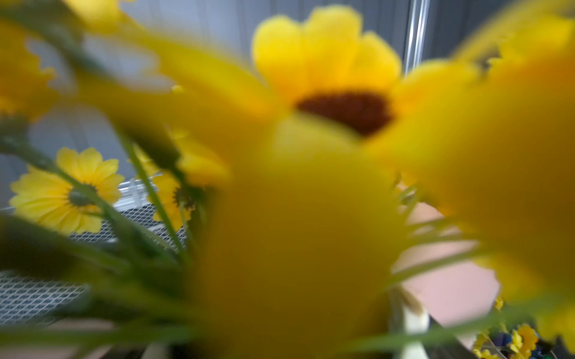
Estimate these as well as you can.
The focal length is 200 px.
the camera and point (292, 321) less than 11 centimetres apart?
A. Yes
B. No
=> A. Yes
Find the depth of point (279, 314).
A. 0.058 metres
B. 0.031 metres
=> A. 0.058 metres
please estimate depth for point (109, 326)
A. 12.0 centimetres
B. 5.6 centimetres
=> B. 5.6 centimetres
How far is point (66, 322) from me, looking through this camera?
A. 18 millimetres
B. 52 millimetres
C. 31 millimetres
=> B. 52 millimetres
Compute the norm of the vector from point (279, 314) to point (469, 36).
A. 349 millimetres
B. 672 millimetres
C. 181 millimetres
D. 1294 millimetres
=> B. 672 millimetres
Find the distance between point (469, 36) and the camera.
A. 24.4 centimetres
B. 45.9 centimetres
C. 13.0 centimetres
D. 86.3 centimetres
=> B. 45.9 centimetres
